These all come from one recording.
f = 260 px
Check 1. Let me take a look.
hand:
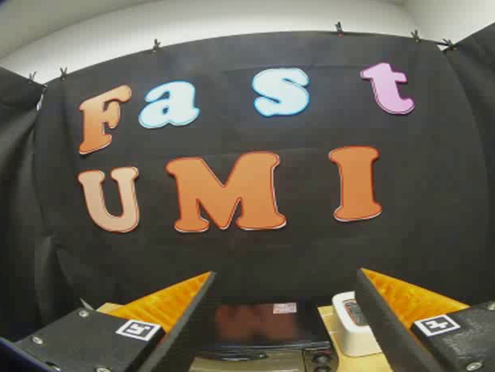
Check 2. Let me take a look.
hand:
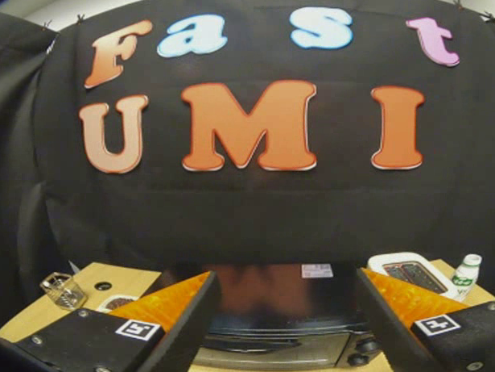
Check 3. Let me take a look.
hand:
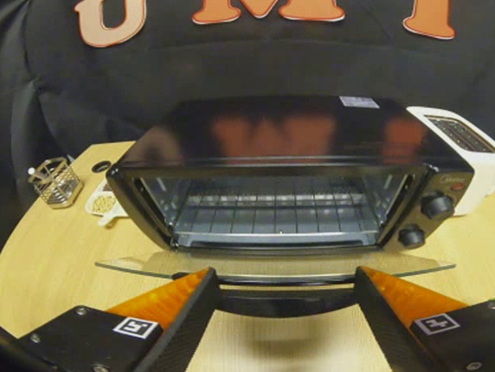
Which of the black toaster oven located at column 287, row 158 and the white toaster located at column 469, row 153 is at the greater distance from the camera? The white toaster
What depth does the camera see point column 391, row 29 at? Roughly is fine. 448 millimetres
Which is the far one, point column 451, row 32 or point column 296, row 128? Point column 451, row 32
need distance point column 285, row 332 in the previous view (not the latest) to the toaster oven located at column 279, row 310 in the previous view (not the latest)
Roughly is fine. 47 millimetres
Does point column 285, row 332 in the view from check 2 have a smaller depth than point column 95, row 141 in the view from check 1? Yes
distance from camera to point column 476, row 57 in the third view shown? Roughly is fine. 421 millimetres
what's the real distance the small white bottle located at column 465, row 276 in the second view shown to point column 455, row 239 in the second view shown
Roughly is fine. 399 millimetres
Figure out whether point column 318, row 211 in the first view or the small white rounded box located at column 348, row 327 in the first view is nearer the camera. The small white rounded box located at column 348, row 327 in the first view
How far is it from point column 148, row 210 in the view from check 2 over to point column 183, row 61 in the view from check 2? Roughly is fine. 501 millimetres
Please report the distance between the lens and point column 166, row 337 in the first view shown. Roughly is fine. 83 millimetres
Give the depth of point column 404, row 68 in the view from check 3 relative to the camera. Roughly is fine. 517 millimetres
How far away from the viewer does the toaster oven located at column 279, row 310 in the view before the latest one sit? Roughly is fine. 301 millimetres
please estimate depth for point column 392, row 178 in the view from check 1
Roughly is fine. 749 millimetres
